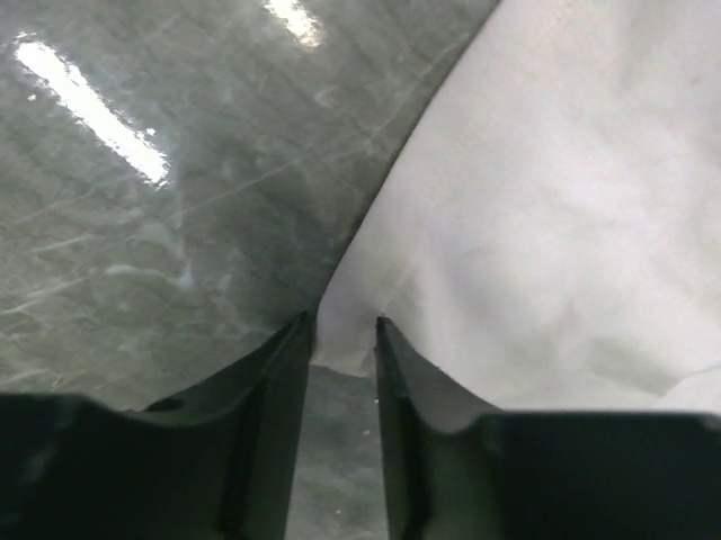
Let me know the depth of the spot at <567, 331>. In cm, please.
18.2 cm
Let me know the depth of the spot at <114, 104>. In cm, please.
11.4 cm
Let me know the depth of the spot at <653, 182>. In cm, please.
16.3 cm
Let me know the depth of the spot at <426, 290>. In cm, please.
15.8 cm
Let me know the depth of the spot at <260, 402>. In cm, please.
7.9 cm
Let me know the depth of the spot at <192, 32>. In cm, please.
11.2 cm
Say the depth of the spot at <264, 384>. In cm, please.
8.7 cm
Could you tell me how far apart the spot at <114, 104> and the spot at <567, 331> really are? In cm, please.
17.8 cm
